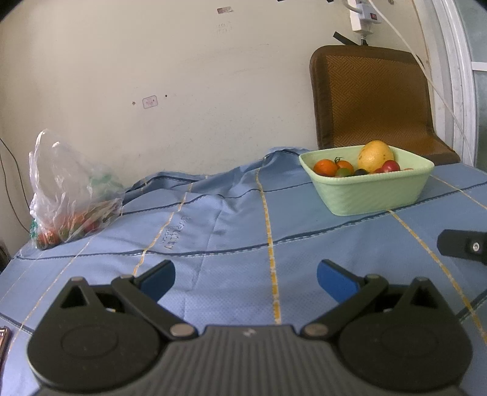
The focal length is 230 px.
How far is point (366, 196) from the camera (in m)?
0.231
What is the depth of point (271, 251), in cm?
22.4
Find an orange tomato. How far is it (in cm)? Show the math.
Location: (325, 167)
Opposite edges: (315, 163), (336, 172)
Size in the image = √((336 - 315)² + (172 - 163)²) = 23 px
True size ≈ 3.5 cm
Depth = focal length × true size / size in the image = 230 × 3.5 / 23 = 35.0 cm
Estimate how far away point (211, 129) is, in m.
0.449
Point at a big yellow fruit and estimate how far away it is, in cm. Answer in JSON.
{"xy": [373, 156], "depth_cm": 30.0}
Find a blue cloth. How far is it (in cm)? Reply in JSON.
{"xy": [208, 223], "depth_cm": 30.7}
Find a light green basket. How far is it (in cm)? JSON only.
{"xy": [379, 191], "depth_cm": 22.7}
